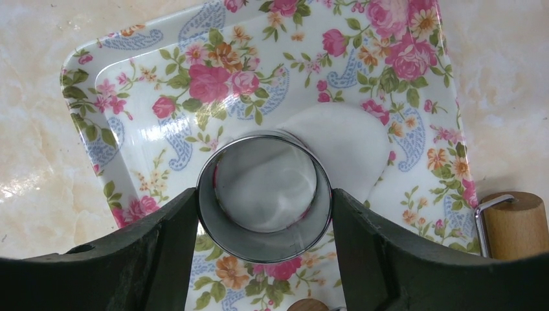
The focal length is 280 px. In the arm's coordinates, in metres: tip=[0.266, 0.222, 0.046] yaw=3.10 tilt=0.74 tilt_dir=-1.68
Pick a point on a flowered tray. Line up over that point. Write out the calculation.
Flowered tray: at (188, 80)
Spot straight below the gripper: (265, 187)
Gap right in the picture ≈ -0.046 m
Gap up in the picture ≈ 0.063 m
Picture right, in the arm's axes = (cos(yaw), sin(yaw)) = (cos(3.10), sin(3.10)) = (-0.999, 0.042)
Picture up, in the arm's axes = (-sin(yaw), cos(yaw)) = (-0.042, -0.999)
Move = gap right × picture right + gap up × picture up = -0.046 × (-0.999, 0.042) + 0.063 × (-0.042, -0.999) = (0.043, -0.065) m
Goal = tip + move = (0.266, 0.222) + (0.043, -0.065) = (0.309, 0.157) m
Distance to move = √(0.043² + (-0.065)²) = 0.078 m
Lined up to begin with (within 0.02 m)? 0.078 ≥ 0.02, so no
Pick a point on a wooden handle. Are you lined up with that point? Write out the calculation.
Wooden handle: at (515, 220)
Spot straight below the gripper: (265, 187)
Gap right in the picture ≈ 0.149 m
Gap up in the picture ≈ -0.018 m
Picture right, in the arm's axes = (cos(yaw), sin(yaw)) = (cos(3.10), sin(3.10)) = (-0.999, 0.042)
Picture up, in the arm's axes = (-sin(yaw), cos(yaw)) = (-0.042, -0.999)
Move = gap right × picture right + gap up × picture up = 0.149 × (-0.999, 0.042) + (-0.018) × (-0.042, -0.999) = (-0.148, 0.024) m
Goal = tip + move = (0.266, 0.222) + (-0.148, 0.024) = (0.118, 0.246) m
Distance to move = √((-0.148)² + 0.024²) = 0.150 m
Lined up (within 0.02 m)? 0.150 ≥ 0.02, so no
